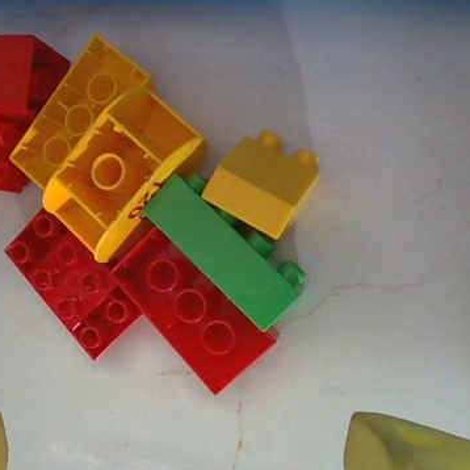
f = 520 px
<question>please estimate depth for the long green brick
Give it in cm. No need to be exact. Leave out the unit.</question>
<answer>18</answer>
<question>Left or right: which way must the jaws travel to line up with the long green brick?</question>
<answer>right</answer>
